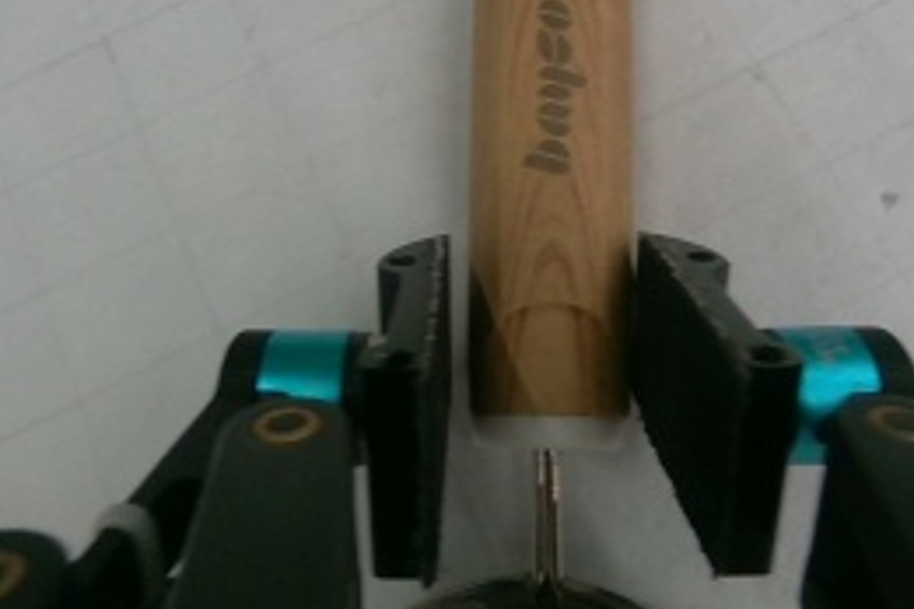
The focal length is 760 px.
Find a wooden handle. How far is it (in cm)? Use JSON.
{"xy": [551, 103], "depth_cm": 8.9}
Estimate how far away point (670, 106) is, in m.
0.12
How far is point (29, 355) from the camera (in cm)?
11.5
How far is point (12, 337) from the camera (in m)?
0.12
